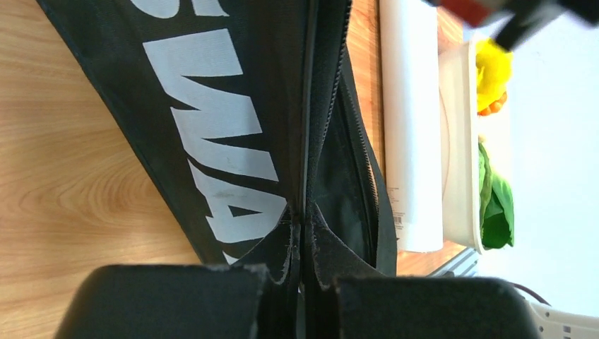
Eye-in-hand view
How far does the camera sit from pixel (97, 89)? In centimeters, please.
around 16.1 centimeters
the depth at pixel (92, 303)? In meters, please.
around 0.031 meters
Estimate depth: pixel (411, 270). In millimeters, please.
around 445 millimeters
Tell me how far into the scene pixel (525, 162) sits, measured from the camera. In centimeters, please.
around 66.9 centimeters
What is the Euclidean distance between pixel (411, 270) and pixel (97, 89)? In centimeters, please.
around 43.2 centimeters
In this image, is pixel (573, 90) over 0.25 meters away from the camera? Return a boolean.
true
